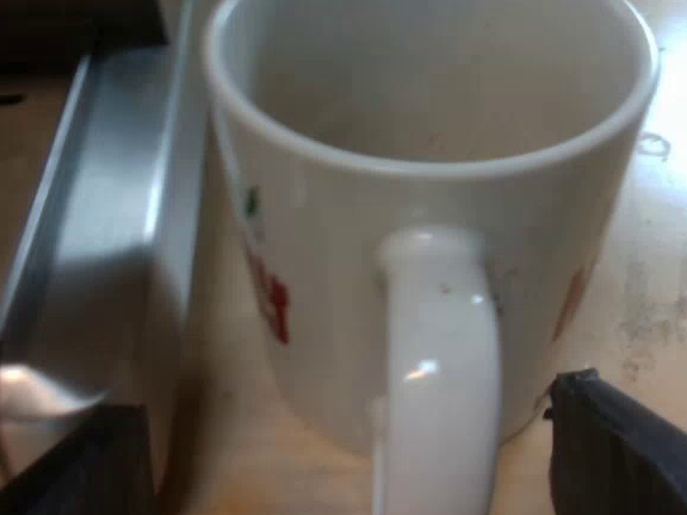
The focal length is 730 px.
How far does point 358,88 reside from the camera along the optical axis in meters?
0.184

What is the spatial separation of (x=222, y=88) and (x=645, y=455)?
0.088 metres

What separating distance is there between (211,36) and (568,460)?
9.7 centimetres

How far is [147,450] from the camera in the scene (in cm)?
10.8

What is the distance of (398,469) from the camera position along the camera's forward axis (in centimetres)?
10.2

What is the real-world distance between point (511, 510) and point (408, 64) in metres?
0.111

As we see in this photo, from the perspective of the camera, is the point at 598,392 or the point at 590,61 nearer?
the point at 598,392

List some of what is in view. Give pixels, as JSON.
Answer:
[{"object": "mug", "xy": [428, 157]}]

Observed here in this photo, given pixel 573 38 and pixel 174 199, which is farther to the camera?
pixel 174 199

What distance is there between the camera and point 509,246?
0.127 meters

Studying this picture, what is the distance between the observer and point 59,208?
0.162 m

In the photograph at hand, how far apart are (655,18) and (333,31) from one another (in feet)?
0.720

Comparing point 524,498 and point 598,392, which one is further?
point 524,498

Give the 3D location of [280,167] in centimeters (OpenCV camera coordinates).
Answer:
(-1.0, -1.5, 12.2)

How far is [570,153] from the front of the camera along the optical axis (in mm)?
118

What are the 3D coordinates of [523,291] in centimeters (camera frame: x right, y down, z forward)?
(3.4, 0.6, 13.9)

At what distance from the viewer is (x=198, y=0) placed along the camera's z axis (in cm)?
24.6

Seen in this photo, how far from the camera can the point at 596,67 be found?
0.486 ft
